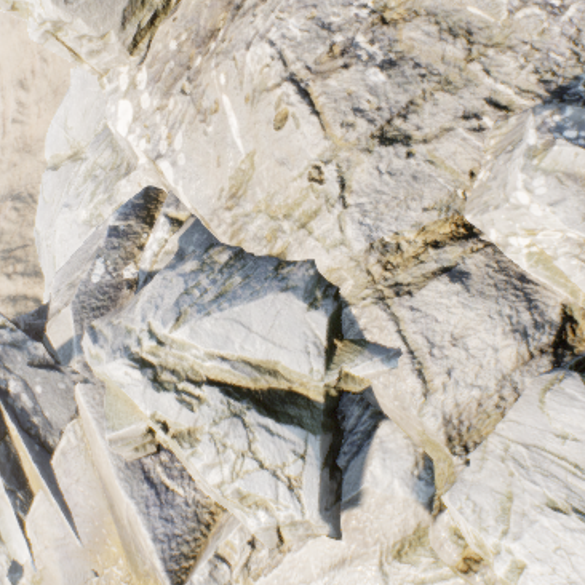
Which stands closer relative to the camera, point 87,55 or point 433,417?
point 433,417

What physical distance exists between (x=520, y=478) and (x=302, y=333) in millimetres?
3904

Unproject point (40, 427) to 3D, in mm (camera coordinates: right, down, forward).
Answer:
(-6573, 3504, 12925)

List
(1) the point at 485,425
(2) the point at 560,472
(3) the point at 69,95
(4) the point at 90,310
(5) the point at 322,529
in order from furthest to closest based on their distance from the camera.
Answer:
(3) the point at 69,95, (4) the point at 90,310, (5) the point at 322,529, (1) the point at 485,425, (2) the point at 560,472

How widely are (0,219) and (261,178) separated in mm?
25525

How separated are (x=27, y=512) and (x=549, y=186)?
44.5 feet

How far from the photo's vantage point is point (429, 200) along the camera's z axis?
31.2 ft

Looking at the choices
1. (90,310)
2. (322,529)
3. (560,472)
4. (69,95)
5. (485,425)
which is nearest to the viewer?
(560,472)

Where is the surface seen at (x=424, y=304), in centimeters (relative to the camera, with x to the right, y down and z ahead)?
(220, 15, 947)

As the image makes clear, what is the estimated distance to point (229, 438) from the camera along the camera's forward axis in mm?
9966

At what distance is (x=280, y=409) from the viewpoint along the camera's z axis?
33.0 feet

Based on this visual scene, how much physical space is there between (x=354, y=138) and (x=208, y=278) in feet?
13.6

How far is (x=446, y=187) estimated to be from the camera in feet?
31.1

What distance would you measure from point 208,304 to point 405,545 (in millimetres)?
5383

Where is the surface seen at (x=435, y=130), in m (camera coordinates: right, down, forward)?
(2.53, -2.98, 9.52)

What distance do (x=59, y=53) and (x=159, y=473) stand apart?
11.6 metres

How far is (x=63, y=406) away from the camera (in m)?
12.7

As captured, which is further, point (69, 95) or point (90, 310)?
point (69, 95)

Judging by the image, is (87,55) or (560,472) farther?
(87,55)

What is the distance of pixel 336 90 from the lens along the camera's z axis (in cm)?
1004

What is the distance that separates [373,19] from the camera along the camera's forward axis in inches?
393

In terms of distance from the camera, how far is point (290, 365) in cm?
981

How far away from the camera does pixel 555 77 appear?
9177mm
